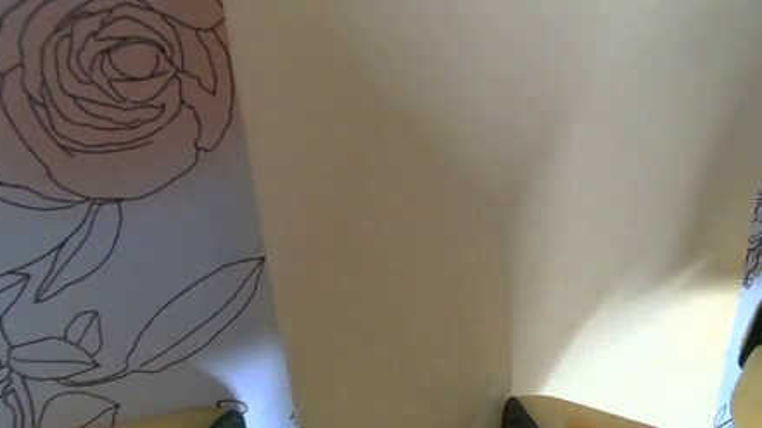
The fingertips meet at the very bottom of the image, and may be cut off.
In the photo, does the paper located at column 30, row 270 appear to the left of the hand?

Yes.

